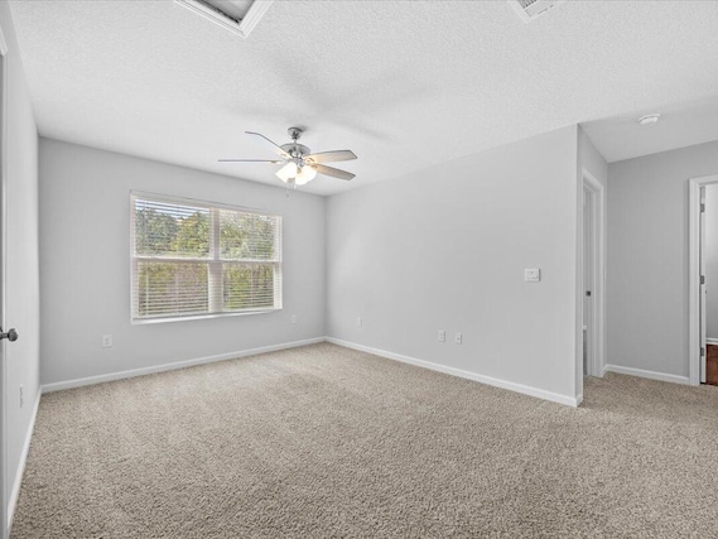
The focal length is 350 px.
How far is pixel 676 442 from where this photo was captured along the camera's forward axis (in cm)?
225

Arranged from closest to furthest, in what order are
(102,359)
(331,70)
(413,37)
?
(413,37)
(331,70)
(102,359)

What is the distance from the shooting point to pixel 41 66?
2274mm

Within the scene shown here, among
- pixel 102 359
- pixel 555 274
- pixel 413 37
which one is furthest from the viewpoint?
pixel 102 359

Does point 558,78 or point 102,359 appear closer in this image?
point 558,78

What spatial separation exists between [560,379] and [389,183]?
306 centimetres

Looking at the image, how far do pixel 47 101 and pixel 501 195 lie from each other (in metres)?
3.88

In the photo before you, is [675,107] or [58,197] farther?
[58,197]

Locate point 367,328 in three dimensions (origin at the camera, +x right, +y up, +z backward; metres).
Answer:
(0.14, -0.85, -4.97)

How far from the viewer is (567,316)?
295cm

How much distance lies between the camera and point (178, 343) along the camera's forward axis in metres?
4.25

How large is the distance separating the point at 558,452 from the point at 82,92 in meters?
4.08

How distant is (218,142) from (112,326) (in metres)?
2.25

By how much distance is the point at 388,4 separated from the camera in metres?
1.66

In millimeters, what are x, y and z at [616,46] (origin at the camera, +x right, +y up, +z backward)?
(1446, 1251, -1876)

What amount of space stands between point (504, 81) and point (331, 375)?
10.4ft

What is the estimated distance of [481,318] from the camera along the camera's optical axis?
362 centimetres

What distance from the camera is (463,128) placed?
10.0ft

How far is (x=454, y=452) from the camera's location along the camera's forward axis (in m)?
2.21

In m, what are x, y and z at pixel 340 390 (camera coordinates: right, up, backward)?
(-0.17, -1.18, -3.40)

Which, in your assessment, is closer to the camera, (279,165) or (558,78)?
(558,78)

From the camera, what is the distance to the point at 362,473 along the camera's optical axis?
78.8 inches

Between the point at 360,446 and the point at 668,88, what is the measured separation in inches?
127
